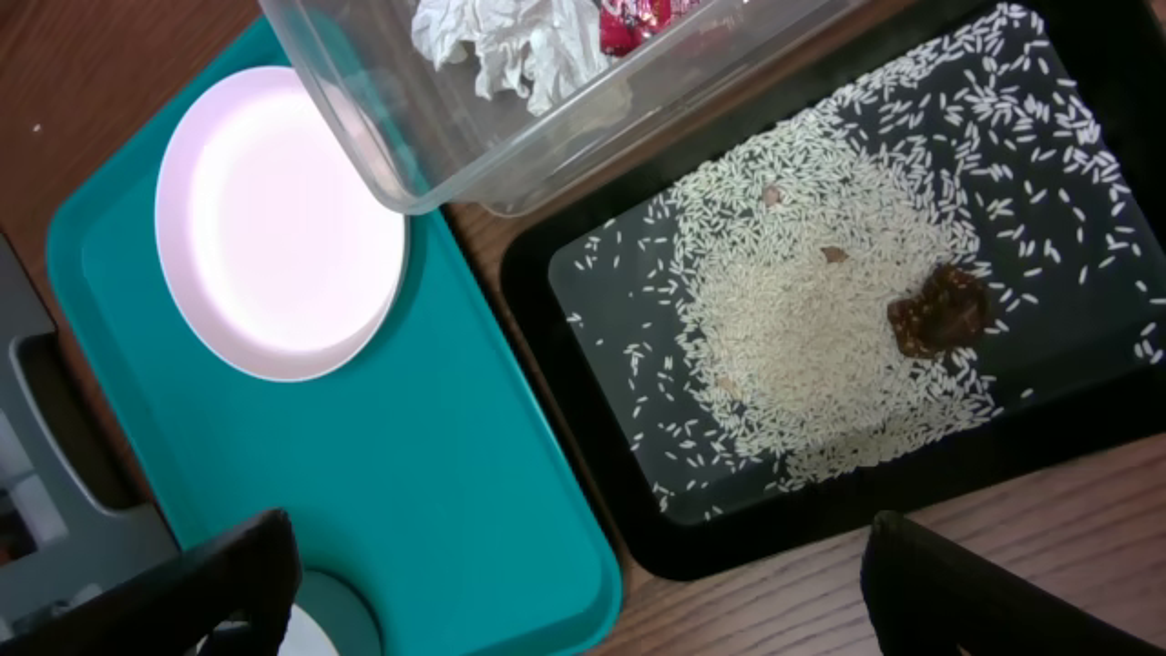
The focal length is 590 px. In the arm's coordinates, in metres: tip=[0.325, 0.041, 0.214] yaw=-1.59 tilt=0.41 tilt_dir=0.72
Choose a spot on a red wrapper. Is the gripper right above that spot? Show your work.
Red wrapper: pixel (622, 37)
Going straight down, the gripper lands at: (699, 341)
Offset right in the image ~ -0.036 m
Offset up in the image ~ 0.142 m
Image right, in the arm's axes = (cos(yaw), sin(yaw)) = (cos(-1.59), sin(-1.59)) = (-0.019, -1.000)
Image up, in the arm's axes = (-sin(yaw), cos(yaw)) = (1.000, -0.019)
Move = offset right * image right + offset up * image up = -0.036 * (-0.019, -1.000) + 0.142 * (1.000, -0.019) = (0.143, 0.033) m
New position = tip + move = (0.325, 0.041) + (0.143, 0.033) = (0.468, 0.074) m
Distance to move = sqrt(0.143**2 + 0.033**2) = 0.147 m
Lined up (within 0.02 m)? 0.147 >= 0.02, so no
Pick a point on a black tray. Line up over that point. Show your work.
Black tray: pixel (1106, 42)
Going straight down, the gripper lands at: (699, 341)
Offset right in the image ~ 0.160 m
Offset up in the image ~ 0.131 m
Image right, in the arm's axes = (cos(yaw), sin(yaw)) = (cos(-1.59), sin(-1.59)) = (-0.019, -1.000)
Image up, in the arm's axes = (-sin(yaw), cos(yaw)) = (1.000, -0.019)
Move = offset right * image right + offset up * image up = 0.160 * (-0.019, -1.000) + 0.131 * (1.000, -0.019) = (0.128, -0.162) m
New position = tip + move = (0.325, 0.041) + (0.128, -0.162) = (0.453, -0.121) m
Distance to move = sqrt(0.128**2 + (-0.162)**2) = 0.206 m
Lined up already (within 0.02 m)? 0.206 >= 0.02, so no
